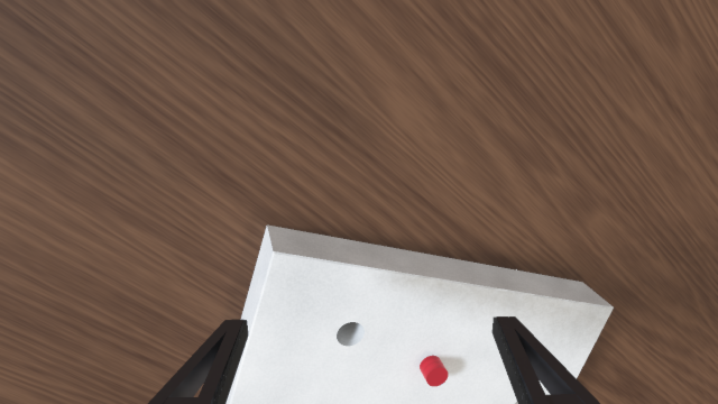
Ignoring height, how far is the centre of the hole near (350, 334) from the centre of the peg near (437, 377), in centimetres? 3.5
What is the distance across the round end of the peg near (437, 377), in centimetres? 0.8
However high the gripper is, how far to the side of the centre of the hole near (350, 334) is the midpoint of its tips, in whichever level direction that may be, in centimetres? 3.4
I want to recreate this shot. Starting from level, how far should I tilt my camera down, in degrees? 63
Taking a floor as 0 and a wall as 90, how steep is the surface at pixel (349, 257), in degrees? 90
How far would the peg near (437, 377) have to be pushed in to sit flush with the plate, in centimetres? 0.7
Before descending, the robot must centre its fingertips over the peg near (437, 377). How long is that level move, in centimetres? 6.3
